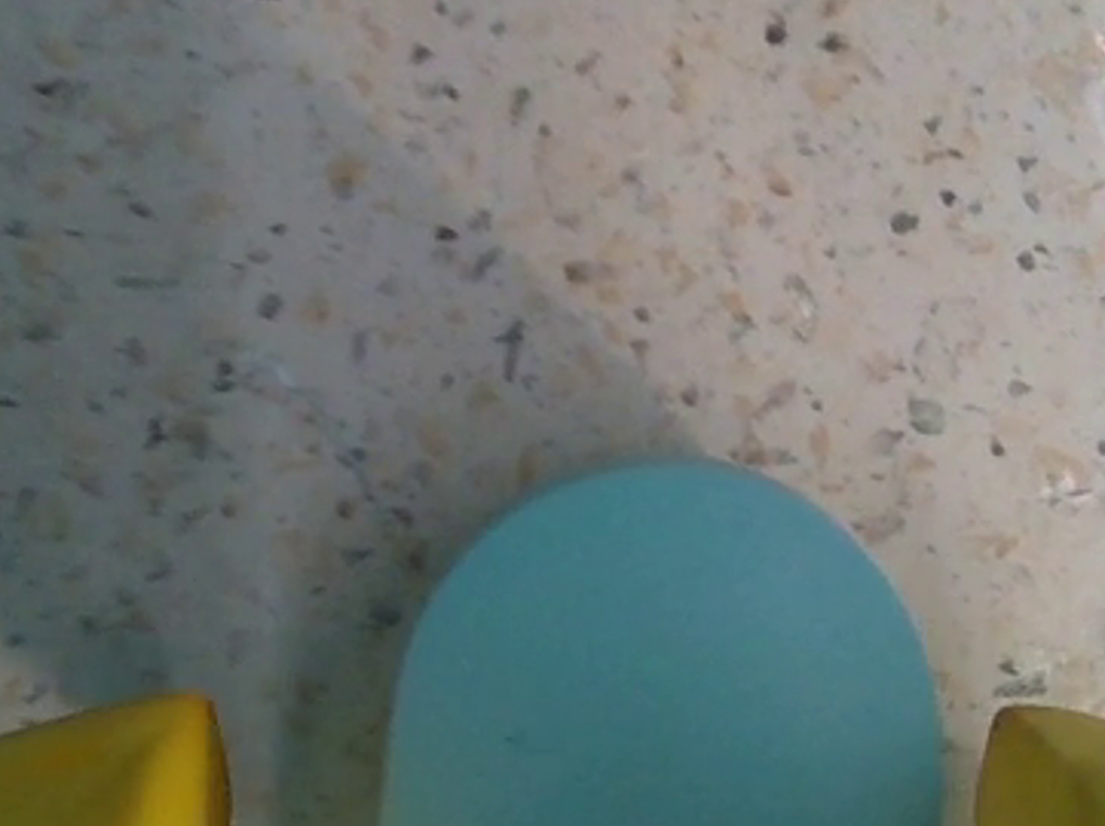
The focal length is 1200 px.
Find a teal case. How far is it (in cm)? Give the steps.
Location: (662, 806)
Opposite edges: (390, 766), (938, 766)
Size in pixels = 938 − 390 = 548 px
Real size ≈ 3.9 cm
Distance from the camera = focal length × real size ÷ size in pixels = 1200 × 3.9 ÷ 548 = 8.5 cm
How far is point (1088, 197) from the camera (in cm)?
10.9
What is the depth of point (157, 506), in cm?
11.0
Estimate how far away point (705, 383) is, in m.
0.109
